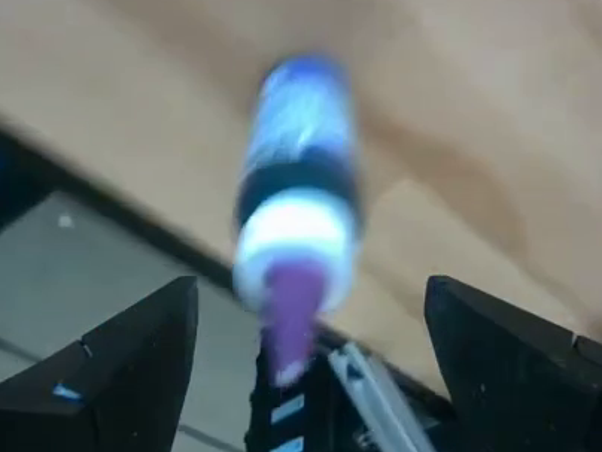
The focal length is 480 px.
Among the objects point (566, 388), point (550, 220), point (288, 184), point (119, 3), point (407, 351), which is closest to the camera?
point (566, 388)

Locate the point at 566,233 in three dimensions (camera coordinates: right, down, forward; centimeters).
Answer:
(11.8, 0.3, 22.0)

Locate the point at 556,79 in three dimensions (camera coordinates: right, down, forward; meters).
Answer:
(0.091, -0.052, 0.176)

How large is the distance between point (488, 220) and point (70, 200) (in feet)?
0.62

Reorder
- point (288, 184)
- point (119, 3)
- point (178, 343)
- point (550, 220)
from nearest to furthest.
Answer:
point (178, 343)
point (288, 184)
point (119, 3)
point (550, 220)

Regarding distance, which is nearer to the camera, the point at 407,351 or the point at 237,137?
the point at 237,137

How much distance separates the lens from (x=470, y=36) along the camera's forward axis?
167 mm

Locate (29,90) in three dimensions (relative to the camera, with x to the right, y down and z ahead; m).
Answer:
(-0.107, -0.054, 0.185)

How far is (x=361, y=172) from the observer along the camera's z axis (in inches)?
8.03

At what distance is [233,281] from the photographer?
0.25 m

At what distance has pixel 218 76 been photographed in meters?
0.18

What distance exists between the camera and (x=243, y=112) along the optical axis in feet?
0.62

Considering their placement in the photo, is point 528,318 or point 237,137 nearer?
point 528,318

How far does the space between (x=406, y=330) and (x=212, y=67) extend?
0.563 ft

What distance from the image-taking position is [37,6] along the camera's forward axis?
0.17 m

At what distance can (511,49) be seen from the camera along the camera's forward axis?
0.557ft

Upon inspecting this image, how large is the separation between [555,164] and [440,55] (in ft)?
0.23

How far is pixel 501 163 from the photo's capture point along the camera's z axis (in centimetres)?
19.9

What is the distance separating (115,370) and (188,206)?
160 mm

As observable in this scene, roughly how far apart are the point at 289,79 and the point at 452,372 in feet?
0.35

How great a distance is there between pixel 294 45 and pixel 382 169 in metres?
0.06

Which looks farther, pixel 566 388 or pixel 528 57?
pixel 528 57

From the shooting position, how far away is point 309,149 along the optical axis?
0.13 m
